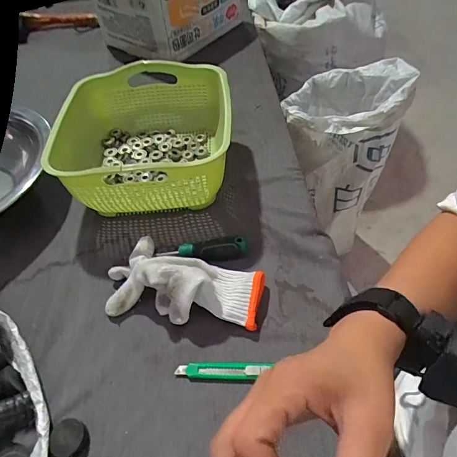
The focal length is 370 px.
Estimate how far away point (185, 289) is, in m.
0.40
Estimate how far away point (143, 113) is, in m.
0.49
